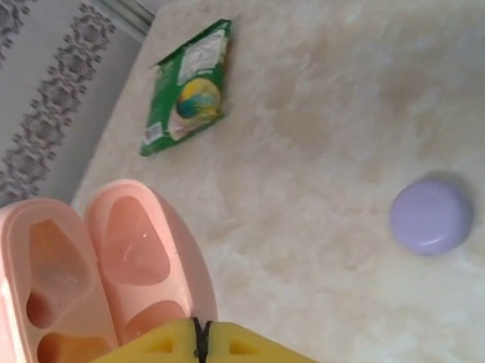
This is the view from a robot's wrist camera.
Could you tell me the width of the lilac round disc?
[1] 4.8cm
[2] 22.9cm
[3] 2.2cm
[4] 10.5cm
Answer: 1
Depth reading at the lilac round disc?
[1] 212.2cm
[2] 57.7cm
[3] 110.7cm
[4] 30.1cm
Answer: 4
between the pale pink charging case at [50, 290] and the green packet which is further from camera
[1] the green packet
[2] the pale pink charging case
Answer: 1
